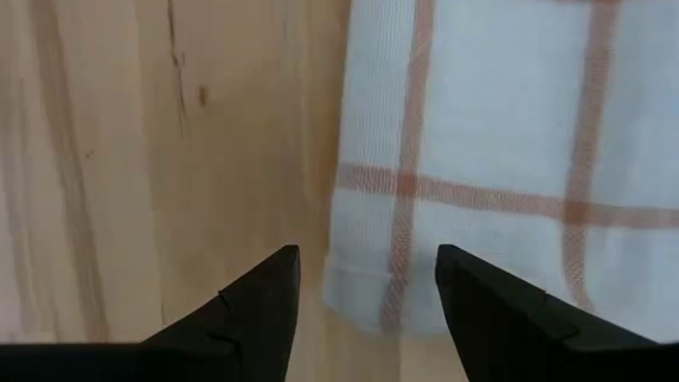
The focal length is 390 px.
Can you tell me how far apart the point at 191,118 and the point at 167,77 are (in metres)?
0.016

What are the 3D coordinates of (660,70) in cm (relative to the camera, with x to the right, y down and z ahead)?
(10.0, -3.8, 12.0)

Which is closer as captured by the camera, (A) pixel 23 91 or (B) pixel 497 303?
(B) pixel 497 303

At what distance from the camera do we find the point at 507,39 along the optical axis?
0.122 meters

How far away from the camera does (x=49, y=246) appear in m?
0.137

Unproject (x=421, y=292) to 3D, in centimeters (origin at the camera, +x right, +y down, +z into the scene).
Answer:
(2.7, 3.3, 12.5)

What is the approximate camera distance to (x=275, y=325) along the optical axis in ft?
0.248

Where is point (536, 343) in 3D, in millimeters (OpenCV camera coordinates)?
(32, 25, 62)

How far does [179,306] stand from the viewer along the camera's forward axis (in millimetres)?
138

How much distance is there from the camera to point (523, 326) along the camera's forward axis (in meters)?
0.065

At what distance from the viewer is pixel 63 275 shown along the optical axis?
0.453 ft

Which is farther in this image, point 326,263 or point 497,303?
point 326,263

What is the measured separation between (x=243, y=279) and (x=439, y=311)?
0.073 m

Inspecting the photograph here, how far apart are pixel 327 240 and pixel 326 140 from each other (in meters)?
0.034

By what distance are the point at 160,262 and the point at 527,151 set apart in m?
0.132

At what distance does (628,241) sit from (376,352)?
93mm

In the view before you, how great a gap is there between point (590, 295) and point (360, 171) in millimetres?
89

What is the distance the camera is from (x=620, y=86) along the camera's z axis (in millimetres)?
123

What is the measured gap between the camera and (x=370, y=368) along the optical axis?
137mm

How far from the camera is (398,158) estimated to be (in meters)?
0.122
